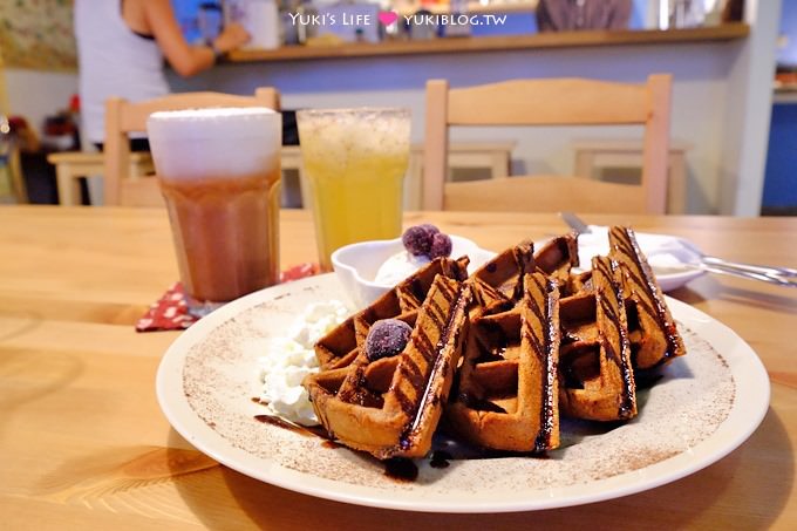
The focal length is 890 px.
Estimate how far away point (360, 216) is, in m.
0.671
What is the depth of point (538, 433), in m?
0.367
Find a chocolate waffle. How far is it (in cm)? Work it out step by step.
Position in the image: (400, 379)
Edge pixels: (351, 447), (458, 266)
Span in the image = sqrt((458 - 351)**2 + (447 - 266)**2) = 210 px
Actual span ~ 9.0 cm
Distance from the camera = focal length * actual span / span in the image = 890 * 9.0 / 210 = 38.1 cm
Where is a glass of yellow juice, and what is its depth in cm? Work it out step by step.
Position in the image: (354, 174)
Edge pixels: (331, 270), (358, 109)
Span in the image = sqrt((358 - 331)**2 + (270 - 109)**2) = 163 px
Actual span ~ 12.2 cm
Distance from the camera = focal length * actual span / span in the image = 890 * 12.2 / 163 = 66.6 cm
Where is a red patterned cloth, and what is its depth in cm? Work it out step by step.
Position in the image: (178, 310)
Edge pixels: (136, 324), (319, 267)
Span in the image = sqrt((319 - 136)**2 + (324 - 267)**2) = 192 px
Actual span ~ 11.9 cm
Distance from the camera = focal length * actual span / span in the image = 890 * 11.9 / 192 = 55.2 cm
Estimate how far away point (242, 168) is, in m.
0.570
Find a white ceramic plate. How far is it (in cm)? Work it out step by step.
Position in the image: (467, 485)
Edge pixels: (162, 406), (748, 434)
Span in the image = sqrt((748 - 162)**2 + (434 - 406)**2) = 587 px
Actual span ~ 24.6 cm
Distance from the camera = focal length * actual span / span in the image = 890 * 24.6 / 587 = 37.3 cm
